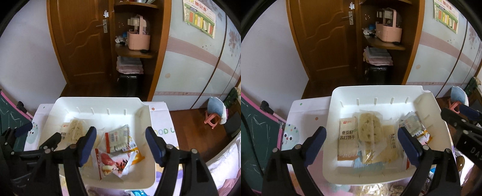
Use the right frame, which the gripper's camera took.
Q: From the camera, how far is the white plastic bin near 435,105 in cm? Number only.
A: 21.7
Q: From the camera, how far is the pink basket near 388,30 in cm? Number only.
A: 54.5
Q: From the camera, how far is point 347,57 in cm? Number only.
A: 120.6
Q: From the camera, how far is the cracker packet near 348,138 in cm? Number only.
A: 23.3
